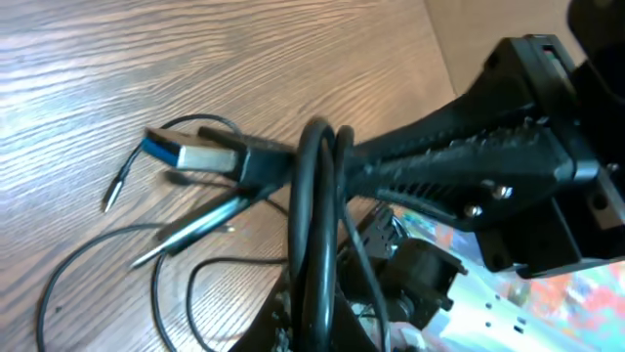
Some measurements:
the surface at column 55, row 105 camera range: 0.27 m
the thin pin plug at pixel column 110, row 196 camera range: 0.29 m
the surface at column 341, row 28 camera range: 0.52 m
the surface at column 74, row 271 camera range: 0.27 m
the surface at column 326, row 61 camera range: 0.49 m
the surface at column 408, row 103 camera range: 0.63 m
